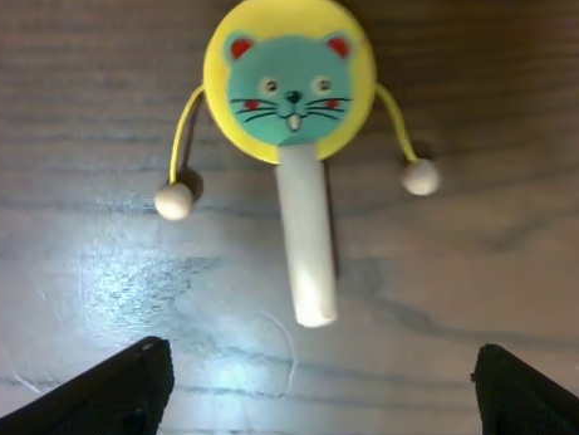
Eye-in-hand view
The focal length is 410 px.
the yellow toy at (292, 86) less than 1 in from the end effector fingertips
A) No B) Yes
A
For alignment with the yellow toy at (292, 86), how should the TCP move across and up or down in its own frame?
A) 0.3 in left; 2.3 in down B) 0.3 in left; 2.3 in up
B
